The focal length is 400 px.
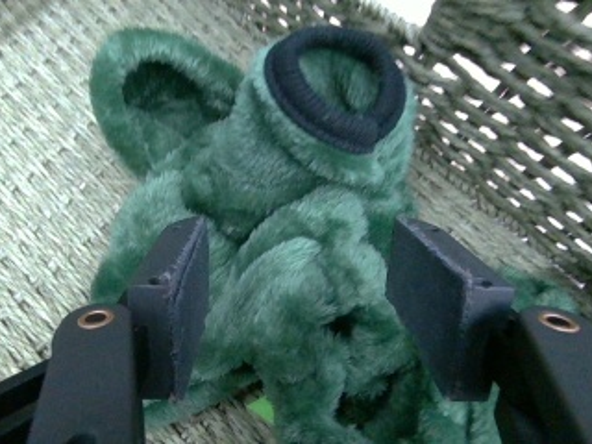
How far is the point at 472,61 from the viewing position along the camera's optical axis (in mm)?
138

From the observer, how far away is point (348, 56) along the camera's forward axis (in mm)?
137

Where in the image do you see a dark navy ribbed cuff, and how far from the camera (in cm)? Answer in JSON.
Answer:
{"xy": [335, 87], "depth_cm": 14.0}

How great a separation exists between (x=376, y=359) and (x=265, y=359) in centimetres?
3.8

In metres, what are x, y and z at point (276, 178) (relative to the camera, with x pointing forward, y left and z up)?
(0.139, 0.007, 0.015)

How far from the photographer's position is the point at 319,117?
125mm

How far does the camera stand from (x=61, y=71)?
0.216 metres

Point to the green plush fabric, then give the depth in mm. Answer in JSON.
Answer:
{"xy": [289, 250], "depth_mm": 132}

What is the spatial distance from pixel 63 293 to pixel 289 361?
0.408 feet

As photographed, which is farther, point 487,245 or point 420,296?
point 487,245

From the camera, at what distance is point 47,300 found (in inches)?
7.22

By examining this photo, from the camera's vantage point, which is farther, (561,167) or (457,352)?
(561,167)

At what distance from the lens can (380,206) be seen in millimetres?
151

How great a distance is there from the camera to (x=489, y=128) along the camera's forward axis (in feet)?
0.521

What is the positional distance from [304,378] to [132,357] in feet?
0.268

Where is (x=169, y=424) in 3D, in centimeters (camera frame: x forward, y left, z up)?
(17.3, 5.6, -9.0)

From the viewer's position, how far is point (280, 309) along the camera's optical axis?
126 millimetres

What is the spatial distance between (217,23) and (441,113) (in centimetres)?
13.5

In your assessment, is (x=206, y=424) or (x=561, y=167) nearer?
(x=561, y=167)
